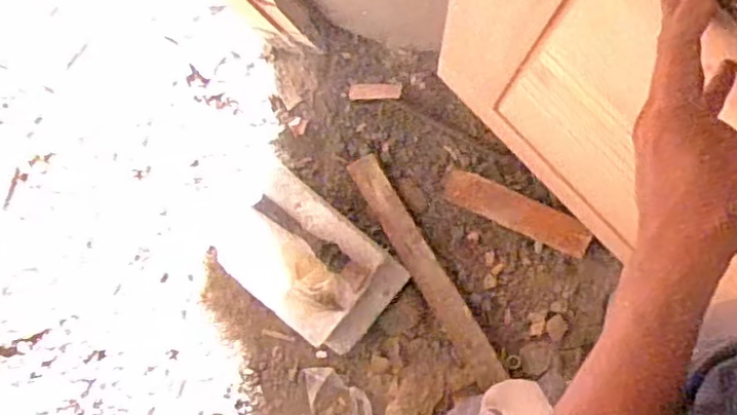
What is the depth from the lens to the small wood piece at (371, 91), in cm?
128.1
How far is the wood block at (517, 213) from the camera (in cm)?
123.9
